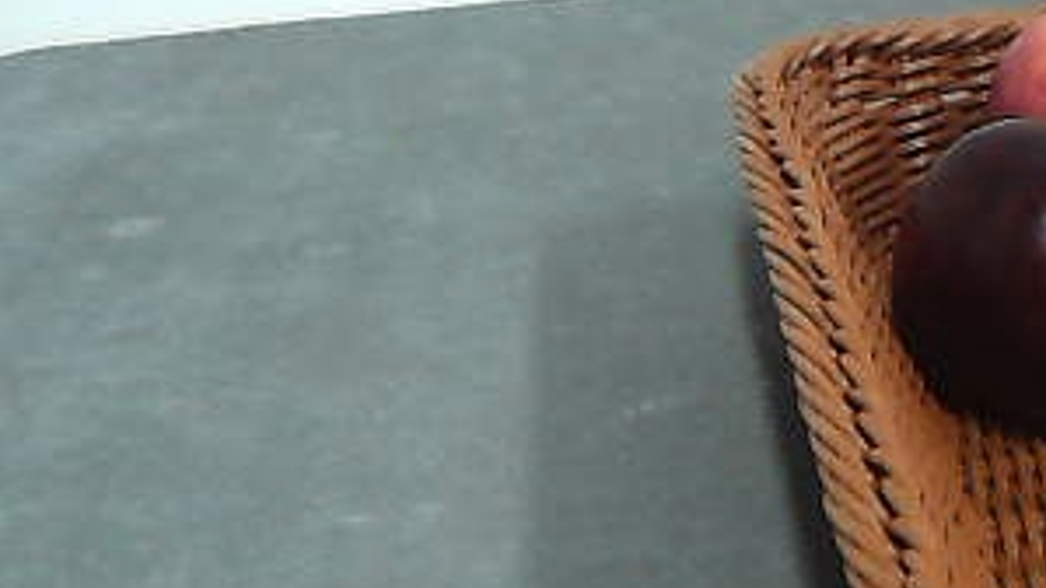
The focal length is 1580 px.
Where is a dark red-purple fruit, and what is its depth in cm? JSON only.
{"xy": [1040, 271], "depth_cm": 32.6}
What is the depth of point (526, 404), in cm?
41.0
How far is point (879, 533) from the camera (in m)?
0.25
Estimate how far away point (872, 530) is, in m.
0.25
